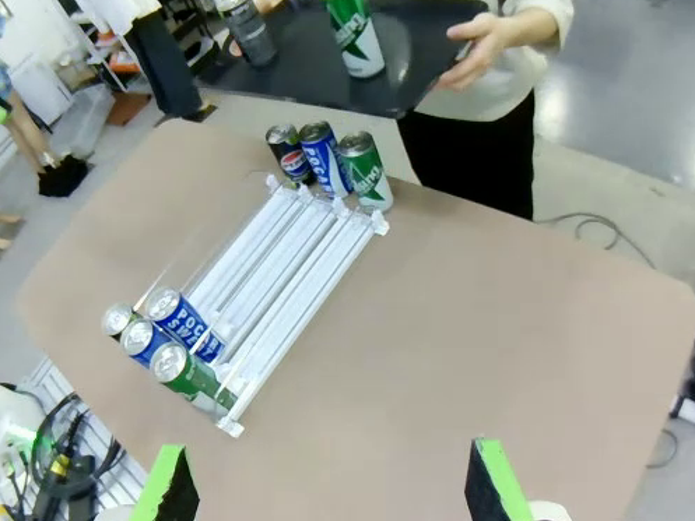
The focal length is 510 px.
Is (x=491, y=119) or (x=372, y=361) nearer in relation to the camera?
(x=372, y=361)

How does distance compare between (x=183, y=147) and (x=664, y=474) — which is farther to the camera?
(x=664, y=474)

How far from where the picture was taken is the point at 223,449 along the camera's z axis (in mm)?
634

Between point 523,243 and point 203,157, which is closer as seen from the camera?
point 523,243

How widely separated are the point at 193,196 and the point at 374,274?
436 mm

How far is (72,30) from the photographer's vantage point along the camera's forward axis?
345.4cm

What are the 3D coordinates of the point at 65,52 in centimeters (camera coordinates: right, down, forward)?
(-226.9, -172.5, 344.4)

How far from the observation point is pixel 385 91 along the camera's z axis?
602mm

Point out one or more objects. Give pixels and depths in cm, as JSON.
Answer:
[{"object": "rack", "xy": [278, 274], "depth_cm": 76.6}]

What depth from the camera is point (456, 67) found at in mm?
590

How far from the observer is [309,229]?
2.625 ft

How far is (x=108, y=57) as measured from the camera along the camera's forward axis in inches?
124.97

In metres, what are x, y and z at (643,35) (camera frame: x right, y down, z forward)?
(1.578, -1.229, 2.216)

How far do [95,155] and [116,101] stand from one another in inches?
22.92

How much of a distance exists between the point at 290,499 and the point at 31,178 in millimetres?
3583

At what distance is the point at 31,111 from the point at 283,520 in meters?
3.836

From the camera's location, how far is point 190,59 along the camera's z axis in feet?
10.215

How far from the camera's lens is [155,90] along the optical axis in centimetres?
260.5
